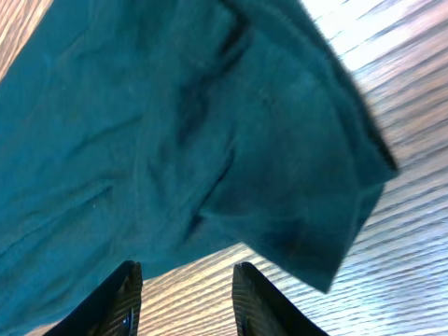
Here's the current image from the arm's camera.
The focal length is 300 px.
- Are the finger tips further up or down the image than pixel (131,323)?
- Up.
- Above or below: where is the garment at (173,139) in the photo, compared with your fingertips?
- Above.
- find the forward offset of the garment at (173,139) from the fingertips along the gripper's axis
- 2.9 in.
